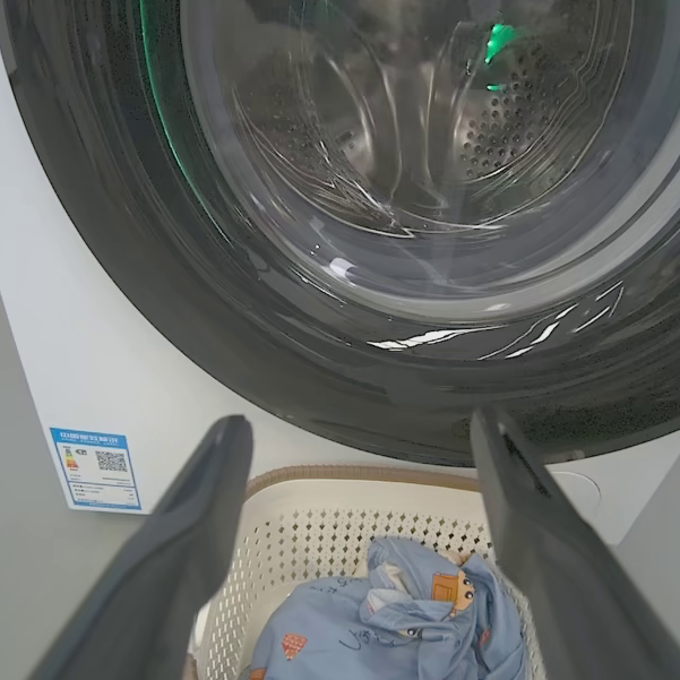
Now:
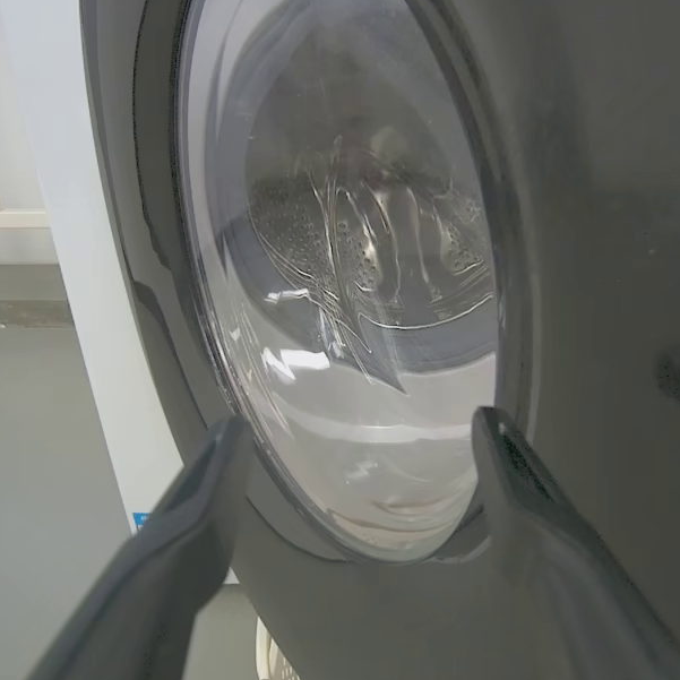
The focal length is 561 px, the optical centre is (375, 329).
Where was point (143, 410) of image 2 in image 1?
[63, 310]
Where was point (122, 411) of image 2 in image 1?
[37, 308]
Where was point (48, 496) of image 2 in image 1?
out of view
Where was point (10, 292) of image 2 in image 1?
out of view
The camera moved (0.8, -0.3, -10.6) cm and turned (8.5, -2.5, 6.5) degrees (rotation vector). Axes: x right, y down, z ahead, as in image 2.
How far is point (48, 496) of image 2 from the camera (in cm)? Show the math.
In image 1: out of view, so can't triangulate
Estimated depth ≈ 77.5 cm
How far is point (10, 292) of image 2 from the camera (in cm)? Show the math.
In image 1: out of view, so can't triangulate
Estimated depth ≈ 125.4 cm
